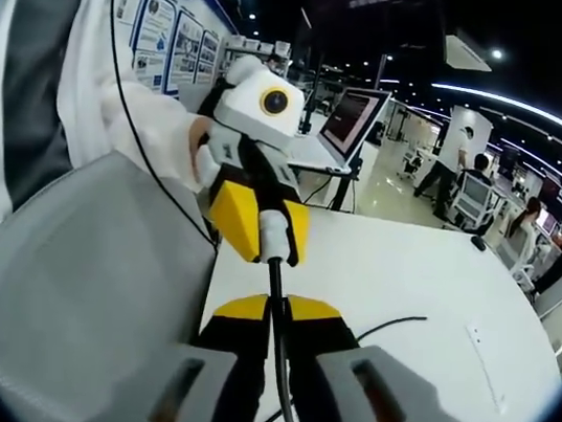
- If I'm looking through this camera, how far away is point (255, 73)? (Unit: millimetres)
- 166 millimetres
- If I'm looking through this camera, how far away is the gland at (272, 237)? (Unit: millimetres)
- 125 millimetres
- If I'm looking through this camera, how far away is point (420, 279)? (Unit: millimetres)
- 468 millimetres
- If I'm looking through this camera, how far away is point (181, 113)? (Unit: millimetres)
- 231 millimetres
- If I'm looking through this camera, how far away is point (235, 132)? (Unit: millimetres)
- 193 millimetres
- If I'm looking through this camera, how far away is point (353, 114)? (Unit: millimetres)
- 612 millimetres
